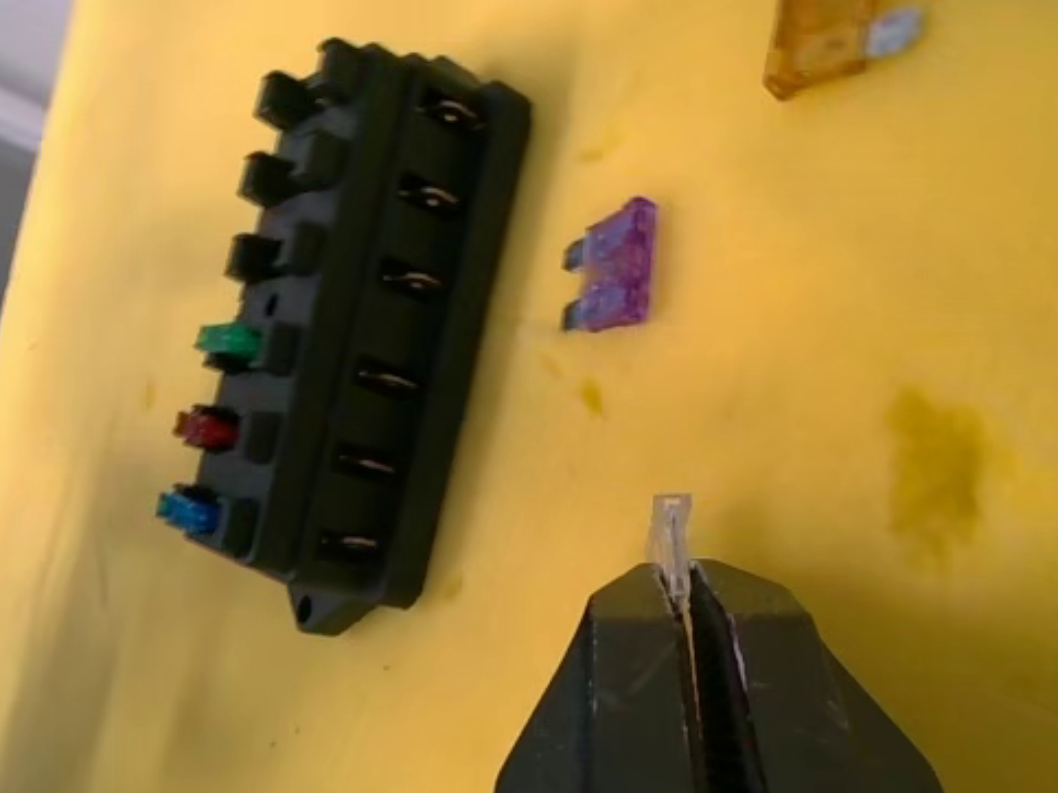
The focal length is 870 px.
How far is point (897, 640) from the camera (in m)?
0.092
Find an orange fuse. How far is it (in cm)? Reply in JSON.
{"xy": [835, 47], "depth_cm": 10.7}
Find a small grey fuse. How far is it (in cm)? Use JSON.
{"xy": [669, 535], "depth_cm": 10.6}
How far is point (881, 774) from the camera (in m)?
0.068
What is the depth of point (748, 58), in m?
0.120
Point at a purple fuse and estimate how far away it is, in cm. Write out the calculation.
Pixel: (616, 266)
Edges: (606, 328), (612, 214)
Size in pixels = sqrt((612 - 606)^2 + (328 - 214)^2) = 114 px
Actual size: about 1.8 cm
Depth = focal length * actual size / size in pixels = 870 * 1.8 / 114 = 13.7 cm
